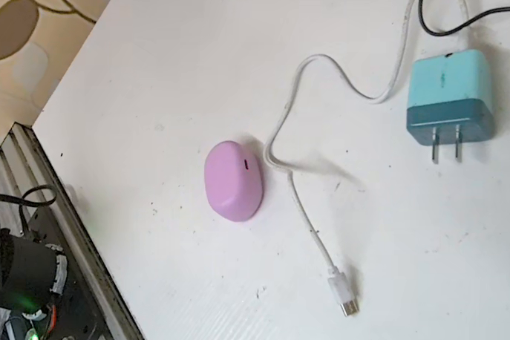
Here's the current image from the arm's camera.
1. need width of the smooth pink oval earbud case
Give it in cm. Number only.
4.3
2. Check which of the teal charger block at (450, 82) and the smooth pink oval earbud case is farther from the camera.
smooth pink oval earbud case
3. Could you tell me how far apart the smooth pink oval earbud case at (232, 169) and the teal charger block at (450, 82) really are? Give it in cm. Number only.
15.6
